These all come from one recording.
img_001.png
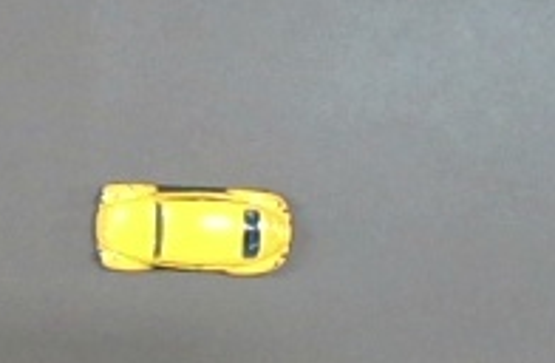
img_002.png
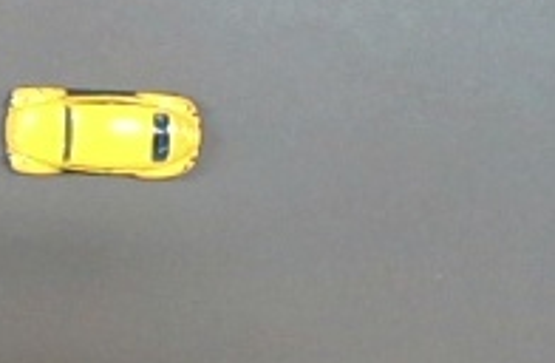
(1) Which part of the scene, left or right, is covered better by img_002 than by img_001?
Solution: right
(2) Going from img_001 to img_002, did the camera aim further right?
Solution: yes
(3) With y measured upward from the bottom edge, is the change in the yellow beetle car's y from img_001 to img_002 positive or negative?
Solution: positive
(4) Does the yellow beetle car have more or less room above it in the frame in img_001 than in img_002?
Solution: more
